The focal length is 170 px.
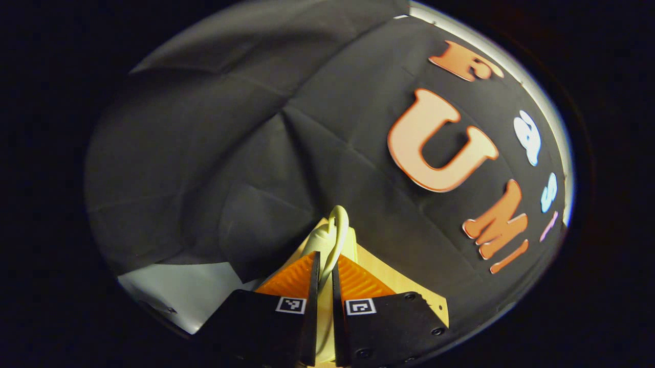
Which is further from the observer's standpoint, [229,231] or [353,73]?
[229,231]

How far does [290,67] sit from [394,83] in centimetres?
34.3

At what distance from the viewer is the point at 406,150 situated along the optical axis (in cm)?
47.5

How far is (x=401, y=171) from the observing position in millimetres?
503

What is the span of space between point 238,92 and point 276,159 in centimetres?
32.7

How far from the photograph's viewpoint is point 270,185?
0.64 m

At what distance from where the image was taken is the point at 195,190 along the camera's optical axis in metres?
0.46

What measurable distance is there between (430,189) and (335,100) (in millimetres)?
470

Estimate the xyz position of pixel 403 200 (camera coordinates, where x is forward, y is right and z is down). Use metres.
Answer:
(0.535, 0.269, 0.055)

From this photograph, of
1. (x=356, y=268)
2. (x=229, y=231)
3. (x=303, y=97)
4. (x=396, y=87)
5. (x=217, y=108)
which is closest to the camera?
(x=356, y=268)

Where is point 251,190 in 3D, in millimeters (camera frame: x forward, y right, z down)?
(629, -316, 19)

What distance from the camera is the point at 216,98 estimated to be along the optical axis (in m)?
0.29

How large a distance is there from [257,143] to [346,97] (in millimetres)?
373

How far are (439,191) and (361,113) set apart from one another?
39.8 centimetres

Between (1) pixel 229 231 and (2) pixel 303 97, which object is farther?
(1) pixel 229 231

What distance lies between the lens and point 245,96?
1.189 feet

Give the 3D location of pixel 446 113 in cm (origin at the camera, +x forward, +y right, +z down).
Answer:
(37.7, 39.0, -27.4)

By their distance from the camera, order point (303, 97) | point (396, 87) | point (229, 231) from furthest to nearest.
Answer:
point (229, 231) > point (303, 97) > point (396, 87)

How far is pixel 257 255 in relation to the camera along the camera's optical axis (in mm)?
713

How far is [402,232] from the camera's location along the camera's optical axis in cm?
57.7

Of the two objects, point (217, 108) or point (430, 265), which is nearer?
point (217, 108)

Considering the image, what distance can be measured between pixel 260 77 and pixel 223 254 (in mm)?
961

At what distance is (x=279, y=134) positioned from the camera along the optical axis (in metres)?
0.57
